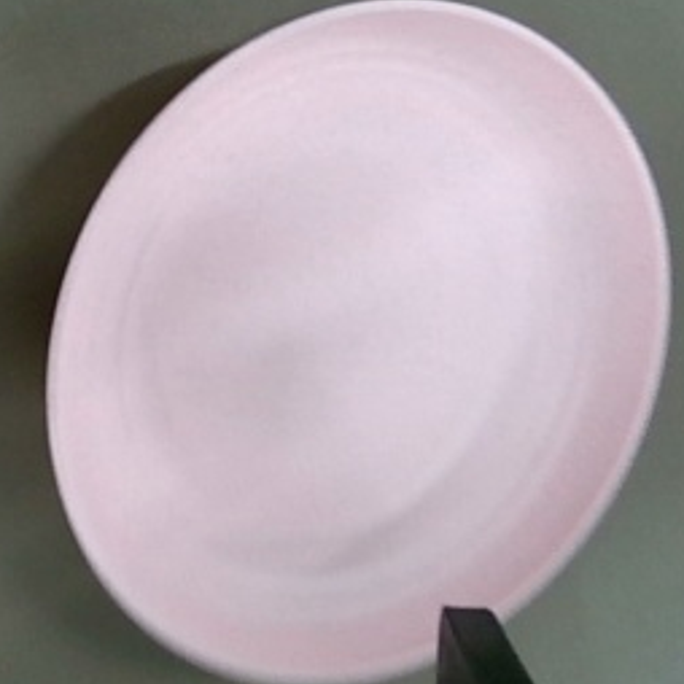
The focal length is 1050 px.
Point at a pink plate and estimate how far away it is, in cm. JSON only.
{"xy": [356, 356], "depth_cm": 32.1}
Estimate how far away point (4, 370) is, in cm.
29.1
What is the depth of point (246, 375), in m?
0.309
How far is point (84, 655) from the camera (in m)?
0.315
